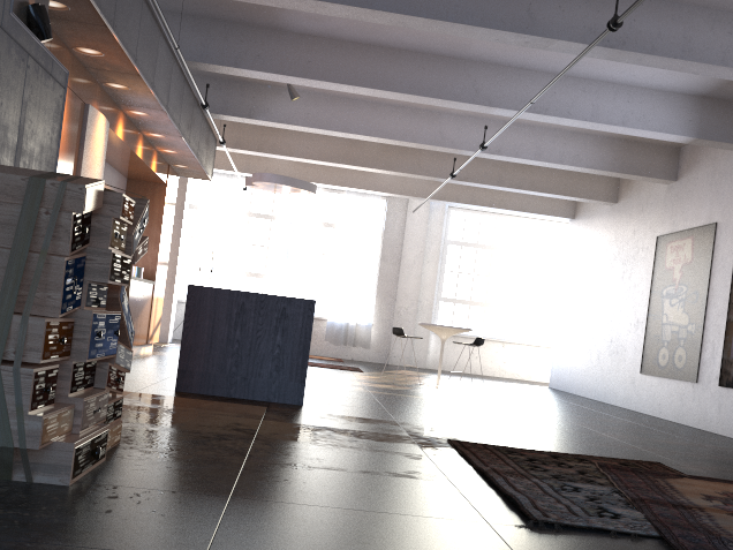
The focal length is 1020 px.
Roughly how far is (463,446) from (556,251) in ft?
55.8

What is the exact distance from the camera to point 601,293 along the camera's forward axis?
59.1 ft

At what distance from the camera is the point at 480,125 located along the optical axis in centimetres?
1477

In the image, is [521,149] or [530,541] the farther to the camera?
[521,149]

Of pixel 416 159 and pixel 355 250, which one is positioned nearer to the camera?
pixel 416 159

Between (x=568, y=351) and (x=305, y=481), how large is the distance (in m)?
15.4

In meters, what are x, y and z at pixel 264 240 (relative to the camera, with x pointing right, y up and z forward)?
(-2.27, 0.76, 23.10)

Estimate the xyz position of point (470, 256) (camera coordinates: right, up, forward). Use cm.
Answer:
(241, 42, 2354)

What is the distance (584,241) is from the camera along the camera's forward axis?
64.3 ft

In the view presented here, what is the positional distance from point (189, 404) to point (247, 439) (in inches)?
77.7

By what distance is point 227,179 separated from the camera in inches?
904

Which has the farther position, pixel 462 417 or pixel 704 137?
pixel 704 137

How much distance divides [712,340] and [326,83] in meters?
5.79

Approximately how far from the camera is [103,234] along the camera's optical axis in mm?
4667

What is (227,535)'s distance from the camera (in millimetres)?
3527

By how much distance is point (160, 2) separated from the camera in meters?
11.3

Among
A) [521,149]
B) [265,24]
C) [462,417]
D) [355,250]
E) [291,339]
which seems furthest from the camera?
[355,250]

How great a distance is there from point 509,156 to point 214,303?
6.81 meters

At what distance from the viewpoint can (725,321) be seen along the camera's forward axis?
1243 cm

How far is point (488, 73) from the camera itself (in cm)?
1183

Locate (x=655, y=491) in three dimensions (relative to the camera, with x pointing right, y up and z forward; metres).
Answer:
(1.69, -1.27, 5.83)

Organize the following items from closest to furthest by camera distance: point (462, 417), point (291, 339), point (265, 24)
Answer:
point (291, 339) → point (462, 417) → point (265, 24)

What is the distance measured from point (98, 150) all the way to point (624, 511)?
258 inches
